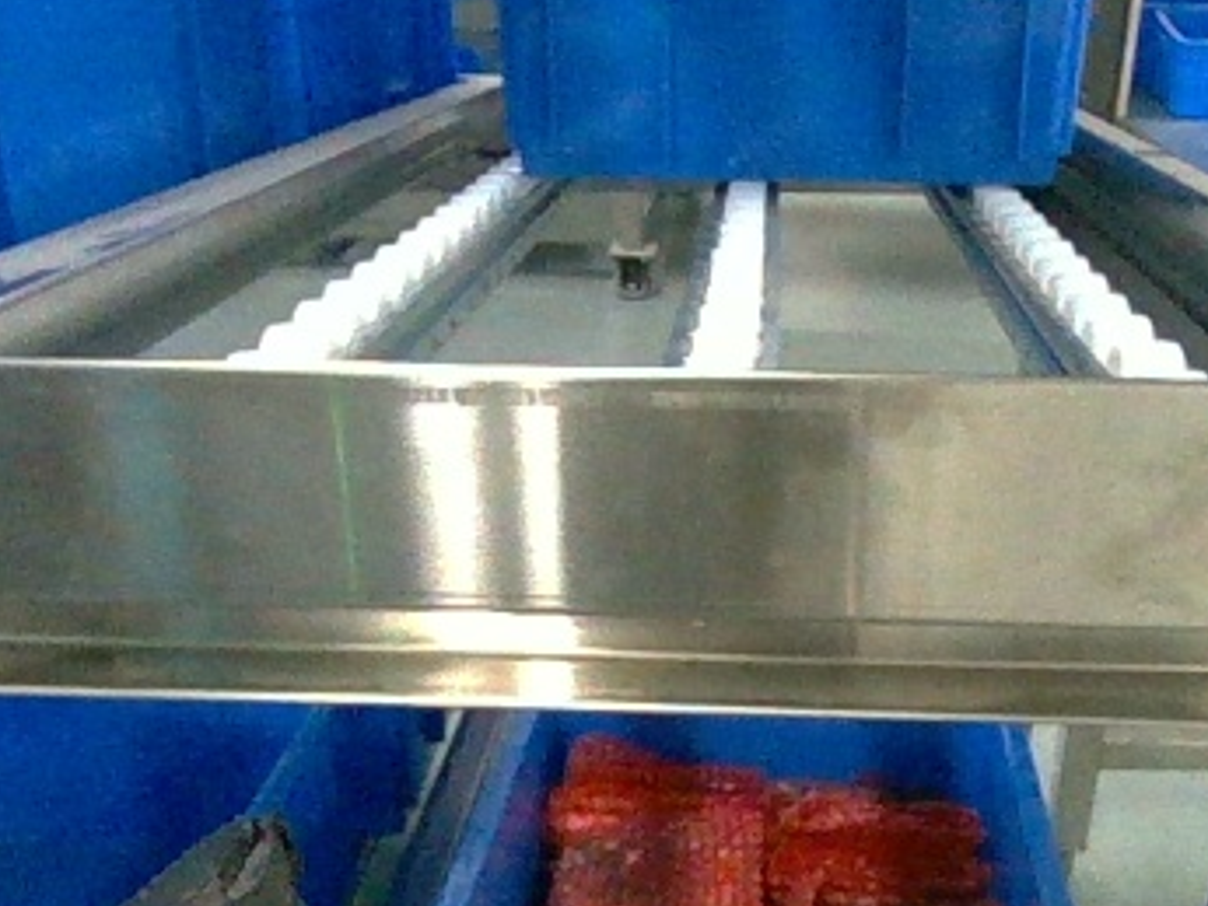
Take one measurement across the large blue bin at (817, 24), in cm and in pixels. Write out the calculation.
Physical span ≈ 32.5 cm
Edges: (501, 22), (1082, 26)
Span in the image = √((1082 - 501)² + (26 - 22)²) = 581 px
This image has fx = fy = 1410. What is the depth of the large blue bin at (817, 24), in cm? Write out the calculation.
Distance from the camera = focal length × physical span / span in the image = 1410 × 32.5 / 581 = 78.9 cm
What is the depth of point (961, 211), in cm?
83.5
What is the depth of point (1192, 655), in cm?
38.3
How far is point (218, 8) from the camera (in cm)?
74.3
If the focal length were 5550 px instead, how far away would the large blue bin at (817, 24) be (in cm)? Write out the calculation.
Distance from the camera = focal length × physical span / span in the image = 5550 × 32.5 / 581 = 310.5 cm
